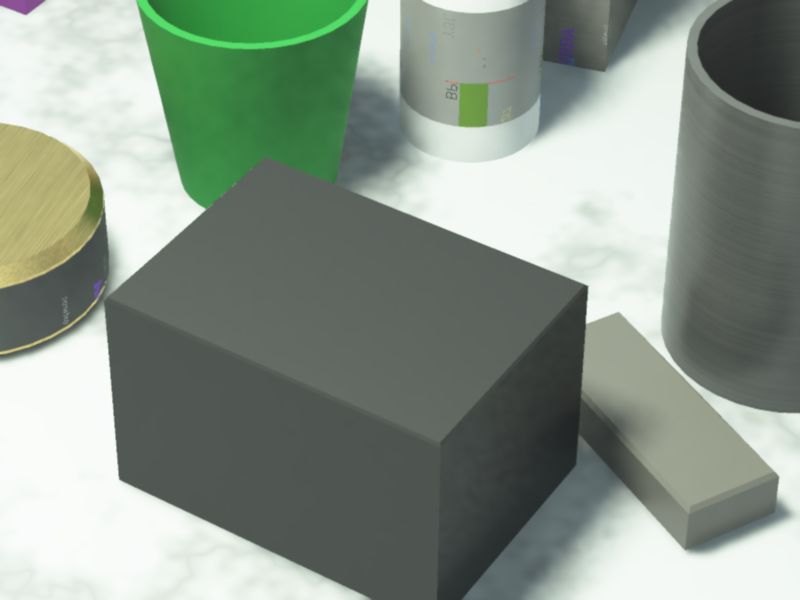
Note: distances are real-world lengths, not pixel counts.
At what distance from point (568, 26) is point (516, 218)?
9.2 centimetres

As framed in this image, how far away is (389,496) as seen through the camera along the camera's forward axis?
72.2 cm

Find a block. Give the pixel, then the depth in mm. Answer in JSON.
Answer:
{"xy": [667, 439], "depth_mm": 780}

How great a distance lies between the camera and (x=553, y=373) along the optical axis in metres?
0.751

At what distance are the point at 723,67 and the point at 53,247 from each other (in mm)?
211

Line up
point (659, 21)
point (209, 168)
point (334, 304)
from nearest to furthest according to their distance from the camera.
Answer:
point (334, 304)
point (209, 168)
point (659, 21)

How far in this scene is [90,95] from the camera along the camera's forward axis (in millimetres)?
938

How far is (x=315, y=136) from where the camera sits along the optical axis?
86.5 centimetres

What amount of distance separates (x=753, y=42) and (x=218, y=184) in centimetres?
18.3

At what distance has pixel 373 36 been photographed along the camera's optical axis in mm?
968

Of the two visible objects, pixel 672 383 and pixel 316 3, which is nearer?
pixel 672 383

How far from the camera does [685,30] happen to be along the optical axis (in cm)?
97.2

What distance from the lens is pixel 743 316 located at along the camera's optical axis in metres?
0.796

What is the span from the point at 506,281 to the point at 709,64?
10.5cm

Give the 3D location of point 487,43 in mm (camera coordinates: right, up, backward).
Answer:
(29, 84, -879)

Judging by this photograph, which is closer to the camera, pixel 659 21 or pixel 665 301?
pixel 665 301

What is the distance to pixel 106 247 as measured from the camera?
0.849 metres

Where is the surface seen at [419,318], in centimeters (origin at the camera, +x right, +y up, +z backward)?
(0.5, -0.5, -73.8)
